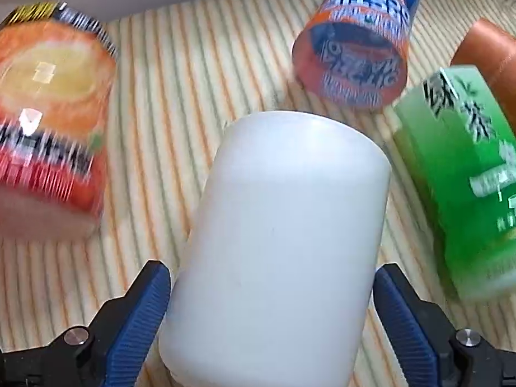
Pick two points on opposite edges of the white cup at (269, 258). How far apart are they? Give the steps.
Real span ≈ 6.3 cm
Opposite edges: (190, 235), (370, 289)
Span in the image = √((370 - 190)² + (289 - 235)²) = 188 px
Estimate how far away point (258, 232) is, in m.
0.102
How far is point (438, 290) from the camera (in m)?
0.167
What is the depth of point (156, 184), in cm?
17.5
